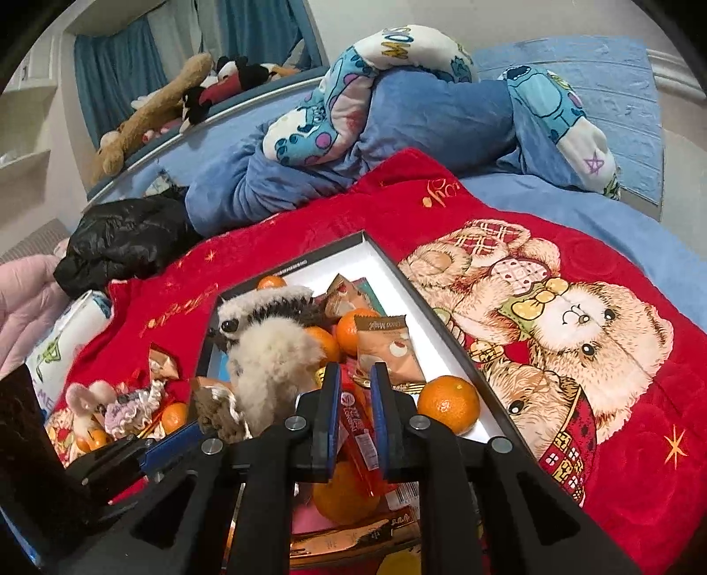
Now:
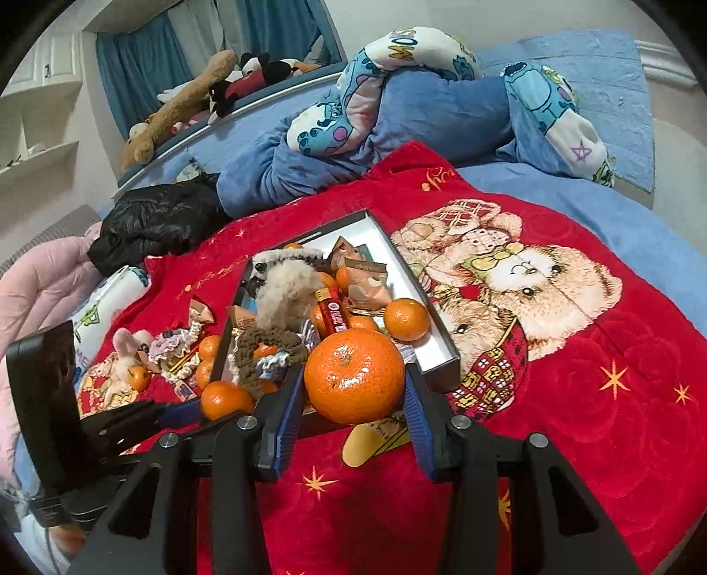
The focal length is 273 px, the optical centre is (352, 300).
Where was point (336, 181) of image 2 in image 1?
[318, 194]
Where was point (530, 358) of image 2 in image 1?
[599, 441]
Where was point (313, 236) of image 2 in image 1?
[297, 266]
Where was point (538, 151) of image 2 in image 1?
[548, 162]
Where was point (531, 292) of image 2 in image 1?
[591, 350]
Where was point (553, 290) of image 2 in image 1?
[611, 343]
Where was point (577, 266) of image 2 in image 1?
[628, 309]
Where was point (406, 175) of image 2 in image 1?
[402, 188]
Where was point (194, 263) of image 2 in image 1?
[159, 291]
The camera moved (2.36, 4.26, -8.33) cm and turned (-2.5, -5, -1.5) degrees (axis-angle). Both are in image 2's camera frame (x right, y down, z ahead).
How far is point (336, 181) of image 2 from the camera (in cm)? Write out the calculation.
Same point in image 1: (318, 194)
Lens distortion: too large to triangulate
Estimated depth ≈ 71.3 cm
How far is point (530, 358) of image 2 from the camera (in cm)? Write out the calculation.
Same point in image 1: (599, 441)
Lens distortion: too large to triangulate
Estimated depth ≈ 17.1 cm
